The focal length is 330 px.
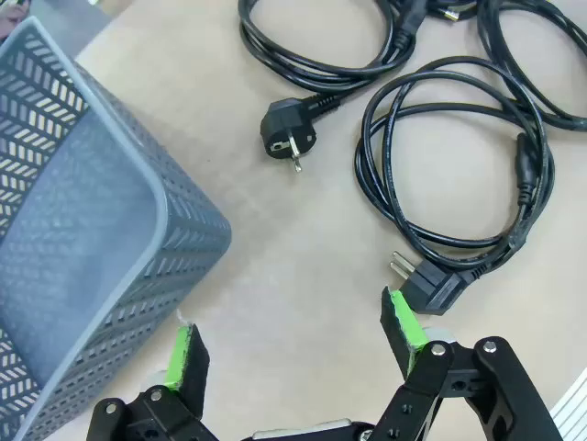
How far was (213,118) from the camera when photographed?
256 millimetres

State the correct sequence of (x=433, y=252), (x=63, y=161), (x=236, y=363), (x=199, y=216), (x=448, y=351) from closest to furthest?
(x=448, y=351)
(x=199, y=216)
(x=433, y=252)
(x=236, y=363)
(x=63, y=161)

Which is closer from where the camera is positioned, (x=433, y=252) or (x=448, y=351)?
(x=448, y=351)

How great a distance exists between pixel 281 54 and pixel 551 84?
258 mm

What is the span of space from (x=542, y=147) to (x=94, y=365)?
34.8 cm

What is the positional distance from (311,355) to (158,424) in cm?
17.2

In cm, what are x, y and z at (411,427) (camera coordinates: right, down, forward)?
(2.8, 4.9, 6.7)

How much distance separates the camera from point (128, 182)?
0.838 feet

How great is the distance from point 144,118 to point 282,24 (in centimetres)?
14.7

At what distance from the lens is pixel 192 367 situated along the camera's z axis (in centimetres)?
11.6

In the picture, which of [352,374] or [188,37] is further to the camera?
[188,37]

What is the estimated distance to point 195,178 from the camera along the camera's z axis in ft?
0.83

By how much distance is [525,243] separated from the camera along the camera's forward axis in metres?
0.21

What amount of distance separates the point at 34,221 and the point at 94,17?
0.785 feet

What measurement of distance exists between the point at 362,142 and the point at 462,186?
0.281 feet

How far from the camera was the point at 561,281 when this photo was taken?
0.721 feet

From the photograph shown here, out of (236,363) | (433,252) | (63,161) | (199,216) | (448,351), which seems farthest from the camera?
(63,161)

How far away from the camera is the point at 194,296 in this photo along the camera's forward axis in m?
0.25

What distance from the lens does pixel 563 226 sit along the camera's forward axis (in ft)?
0.73

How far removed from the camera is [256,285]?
243mm

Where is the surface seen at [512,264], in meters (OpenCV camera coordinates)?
(0.174, 0.031, 0.226)

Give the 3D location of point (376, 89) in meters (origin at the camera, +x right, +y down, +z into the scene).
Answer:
(0.065, -0.108, 0.245)

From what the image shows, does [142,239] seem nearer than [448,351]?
No
